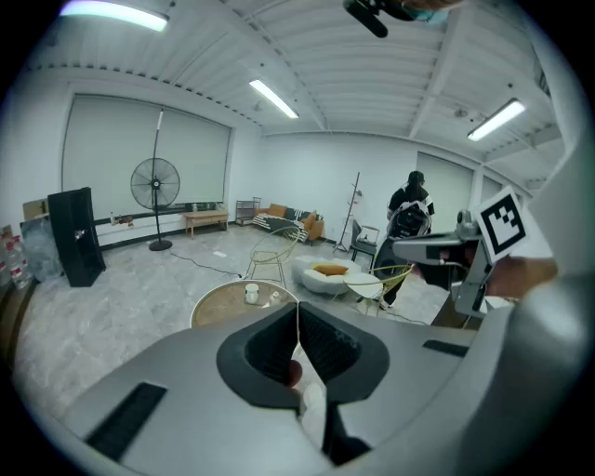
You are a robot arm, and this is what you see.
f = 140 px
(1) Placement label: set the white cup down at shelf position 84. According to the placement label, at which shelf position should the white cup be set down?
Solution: The white cup should be set down at shelf position 84.
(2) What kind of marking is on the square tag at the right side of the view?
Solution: A black-and-white fiducial marker pattern.
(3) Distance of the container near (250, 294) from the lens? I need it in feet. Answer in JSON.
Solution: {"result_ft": 2}
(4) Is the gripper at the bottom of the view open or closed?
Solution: The gripper's jaws appear closed or nearly closed, with their tips meeting.
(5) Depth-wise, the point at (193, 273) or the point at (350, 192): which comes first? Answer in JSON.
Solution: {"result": "point at (193, 273)"}
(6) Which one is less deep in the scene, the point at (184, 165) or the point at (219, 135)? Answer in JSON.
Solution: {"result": "point at (184, 165)"}
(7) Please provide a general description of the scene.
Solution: The photo shows a bright room with white walls, a pale marbled floor and strip lights on the ceiling, seen from above a grey gripper. A large standing fan, a black cabinet, a low wooden bench, an orange sofa with a patterned cover and several chairs are arranged around the room. A person in dark clothing stands towards the right, and a round table holding a small white object is just beyond the gripper.
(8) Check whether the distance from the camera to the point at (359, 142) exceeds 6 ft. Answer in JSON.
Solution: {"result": true}
